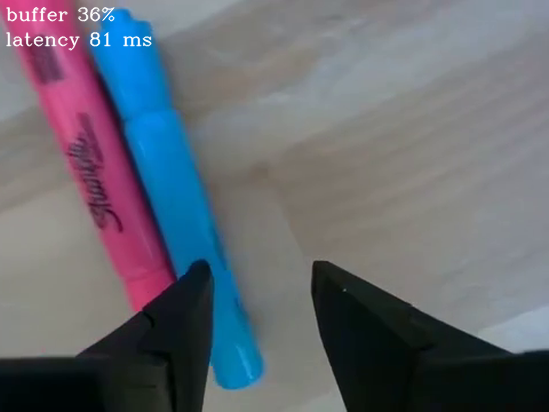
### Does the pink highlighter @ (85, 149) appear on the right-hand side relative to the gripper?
no

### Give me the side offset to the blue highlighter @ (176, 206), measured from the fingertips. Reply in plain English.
The left-right offset of the blue highlighter @ (176, 206) with respect to the end effector is 0.024 meters left.

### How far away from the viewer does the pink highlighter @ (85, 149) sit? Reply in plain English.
From the lens, the pink highlighter @ (85, 149) is about 0.105 meters away.

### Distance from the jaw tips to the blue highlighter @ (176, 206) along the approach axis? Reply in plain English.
The along-axis distance from the fingertips to the blue highlighter @ (176, 206) works out to 0.006 meters.

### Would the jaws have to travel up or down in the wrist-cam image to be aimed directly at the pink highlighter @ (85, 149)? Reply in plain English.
Pointing the TCP at the pink highlighter @ (85, 149) means moving it in the image up.

